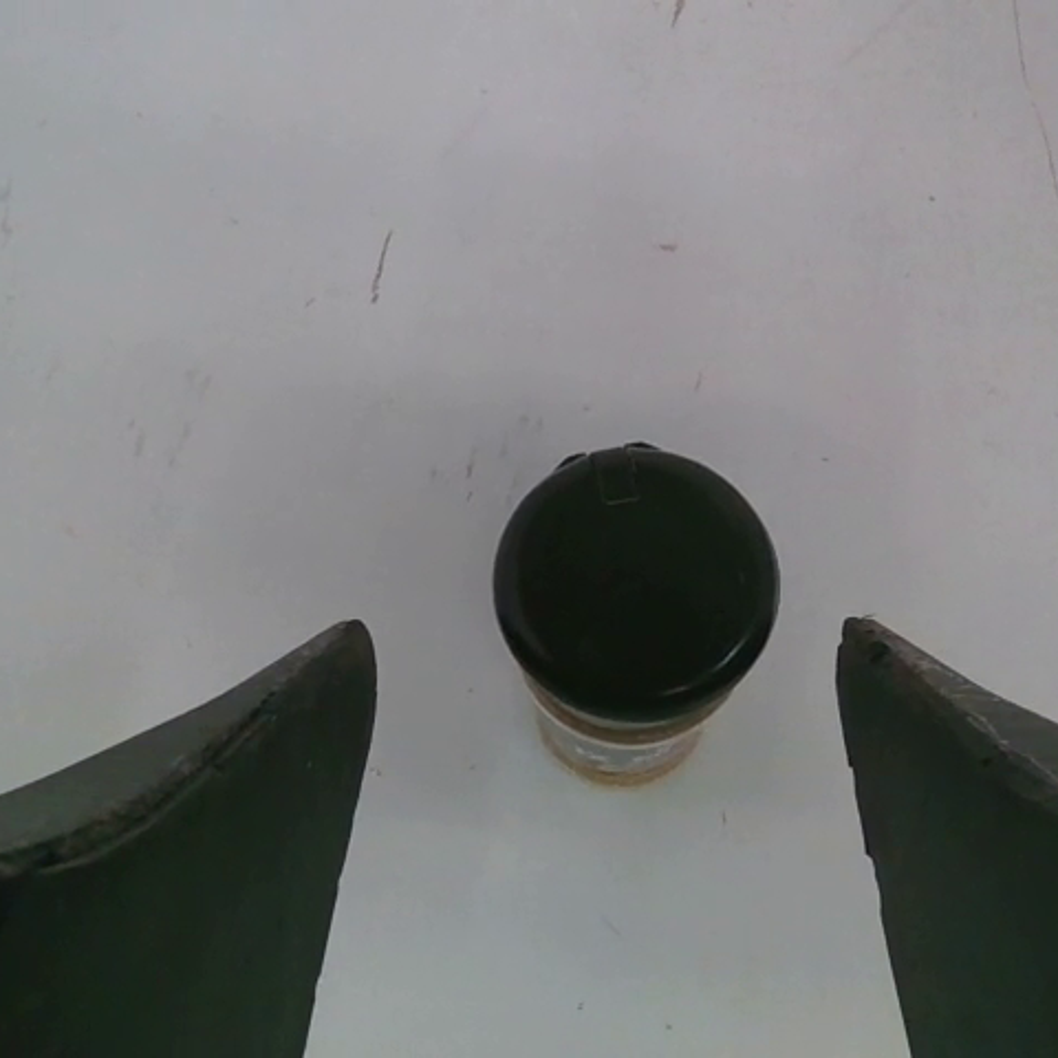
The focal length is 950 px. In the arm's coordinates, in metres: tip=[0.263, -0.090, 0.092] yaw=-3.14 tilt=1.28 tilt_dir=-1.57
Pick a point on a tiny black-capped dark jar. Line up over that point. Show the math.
Tiny black-capped dark jar: at (633, 563)
Where the gripper would land: (605, 645)
Error right in the image ≈ 0.004 m
Error up in the image ≈ 0.006 m
Image right, in the arm's axes = (cos(yaw), sin(yaw)) = (cos(-3.14), sin(-3.14)) = (-1.000, -0.002)
Image up, in the arm's axes = (-sin(yaw), cos(yaw)) = (0.002, -1.000)
Move = error right × image right + error up × image up = 0.004 × (-1.000, -0.002) + 0.006 × (0.002, -1.000) = (-0.004, -0.006) m
Target = tip + move = (0.263, -0.090) + (-0.004, -0.006) = (0.259, -0.096) m
Length of the move = √((-0.004)² + (-0.006)²) = 0.007 m
Already lined up (within 0.02 m)? 0.007 < 0.02, so yes
